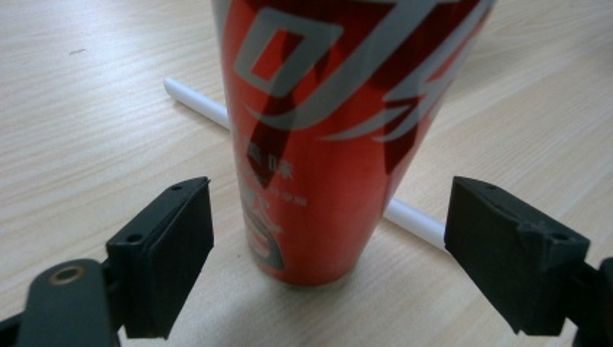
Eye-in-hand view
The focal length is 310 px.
the bench located at (94, 109) ↔ the point at (544, 119) distance: 31.5 cm
the point at (334, 130) ↔ the point at (234, 281) distance: 10.2 cm
the point at (198, 120) ↔ the point at (55, 229) distance: 9.5 cm
the point at (366, 232) ↔ the point at (256, 172) distance: 5.1 cm
